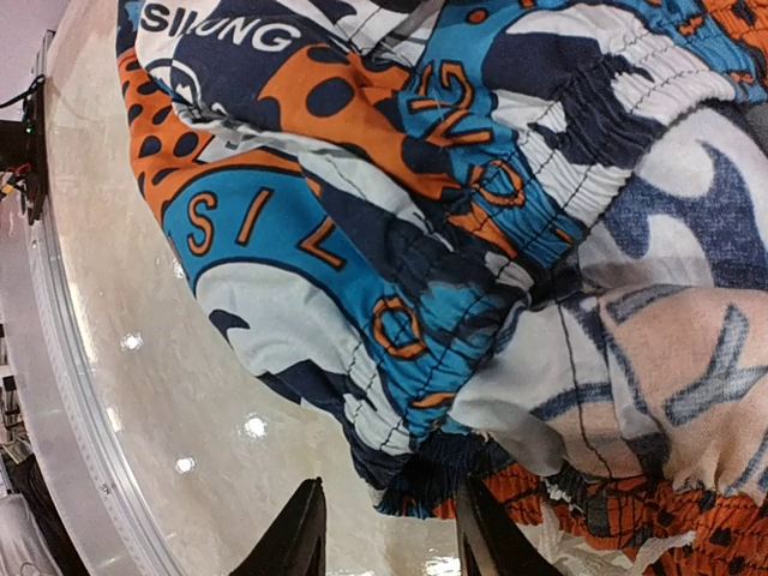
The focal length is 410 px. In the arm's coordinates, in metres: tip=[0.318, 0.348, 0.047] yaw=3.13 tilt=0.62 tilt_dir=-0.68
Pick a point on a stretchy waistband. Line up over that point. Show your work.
Stretchy waistband: at (564, 216)
Where the gripper would land: (418, 469)
Offset right in the picture ≈ 0.037 m
Offset up in the picture ≈ 0.067 m
Picture right, in the arm's axes = (cos(yaw), sin(yaw)) = (cos(3.13), sin(3.13)) = (-1.000, 0.012)
Picture up, in the arm's axes = (-sin(yaw), cos(yaw)) = (-0.012, -1.000)
Move = offset right * picture right + offset up * picture up = 0.037 * (-1.000, 0.012) + 0.067 * (-0.012, -1.000) = (-0.038, -0.067) m
Target = tip + move = (0.318, 0.348) + (-0.038, -0.067) = (0.280, 0.281) m
Length of the move = sqrt((-0.038)^2 + (-0.067)^2) = 0.077 m
Lined up already (within 0.02 m)? 0.077 >= 0.02, so no
